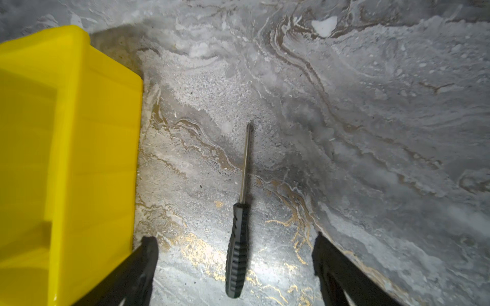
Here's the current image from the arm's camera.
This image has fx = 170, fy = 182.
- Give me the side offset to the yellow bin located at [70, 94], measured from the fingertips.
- 14.5 cm to the left
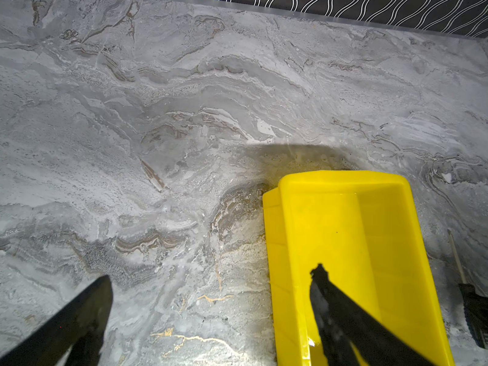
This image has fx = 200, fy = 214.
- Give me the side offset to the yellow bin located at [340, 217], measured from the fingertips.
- 19.3 cm to the right
